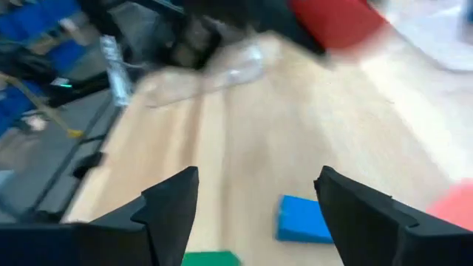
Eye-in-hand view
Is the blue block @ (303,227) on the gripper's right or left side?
right
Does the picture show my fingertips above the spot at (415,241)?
yes
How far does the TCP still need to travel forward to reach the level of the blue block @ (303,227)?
~5.0 cm
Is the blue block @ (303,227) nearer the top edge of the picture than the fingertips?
no
